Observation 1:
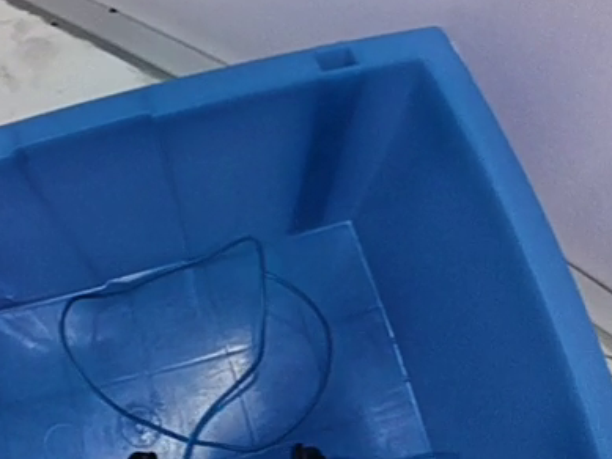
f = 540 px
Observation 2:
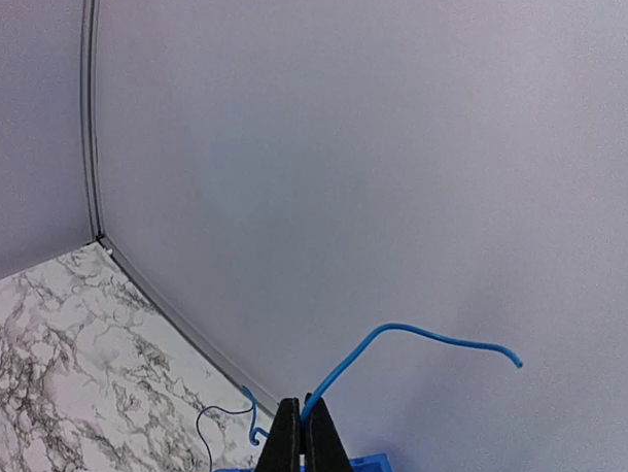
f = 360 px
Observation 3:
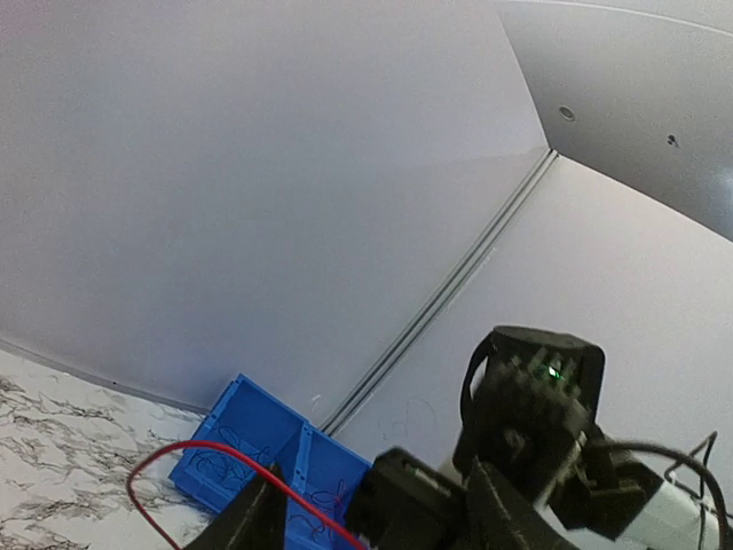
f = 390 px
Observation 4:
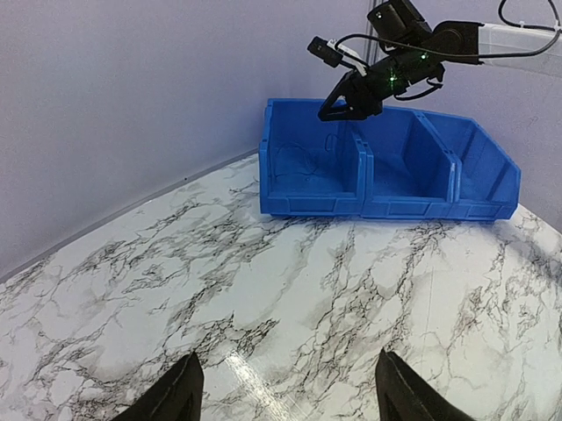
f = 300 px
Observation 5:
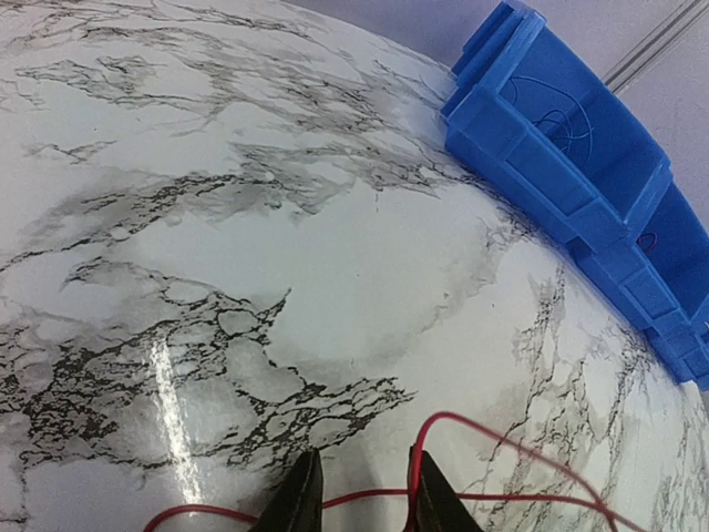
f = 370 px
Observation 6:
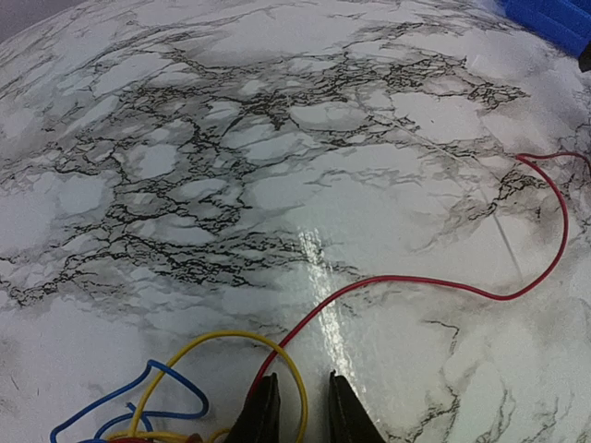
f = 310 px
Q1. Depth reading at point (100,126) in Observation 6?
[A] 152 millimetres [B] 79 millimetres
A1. A

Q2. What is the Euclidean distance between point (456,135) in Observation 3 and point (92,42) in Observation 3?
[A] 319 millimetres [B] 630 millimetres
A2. B

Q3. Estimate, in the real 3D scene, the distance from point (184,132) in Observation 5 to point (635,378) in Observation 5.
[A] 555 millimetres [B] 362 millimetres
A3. B

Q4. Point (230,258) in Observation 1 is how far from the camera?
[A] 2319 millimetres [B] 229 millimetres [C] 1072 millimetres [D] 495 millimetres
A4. B

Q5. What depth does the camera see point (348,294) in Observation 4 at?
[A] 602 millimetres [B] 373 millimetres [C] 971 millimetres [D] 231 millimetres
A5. B

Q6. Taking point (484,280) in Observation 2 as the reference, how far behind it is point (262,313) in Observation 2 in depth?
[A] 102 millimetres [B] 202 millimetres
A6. B

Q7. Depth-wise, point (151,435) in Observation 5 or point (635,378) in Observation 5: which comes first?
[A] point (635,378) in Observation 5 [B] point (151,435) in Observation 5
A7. B

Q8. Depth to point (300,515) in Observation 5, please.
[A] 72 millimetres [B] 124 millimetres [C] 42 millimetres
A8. A

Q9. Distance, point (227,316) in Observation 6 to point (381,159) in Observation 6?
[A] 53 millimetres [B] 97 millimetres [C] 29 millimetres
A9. B

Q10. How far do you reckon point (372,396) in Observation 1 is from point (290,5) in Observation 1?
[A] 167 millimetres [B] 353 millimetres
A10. A

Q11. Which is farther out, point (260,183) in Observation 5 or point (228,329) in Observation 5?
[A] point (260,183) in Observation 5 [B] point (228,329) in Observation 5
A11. A

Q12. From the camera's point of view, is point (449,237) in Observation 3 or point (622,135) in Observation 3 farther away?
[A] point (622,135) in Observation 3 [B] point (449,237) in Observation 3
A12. A

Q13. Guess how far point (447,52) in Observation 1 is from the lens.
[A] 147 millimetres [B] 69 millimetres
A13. A

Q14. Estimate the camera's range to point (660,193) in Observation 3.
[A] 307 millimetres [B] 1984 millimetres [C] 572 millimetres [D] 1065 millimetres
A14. B

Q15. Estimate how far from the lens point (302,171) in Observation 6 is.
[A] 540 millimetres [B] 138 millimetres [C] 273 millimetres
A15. B

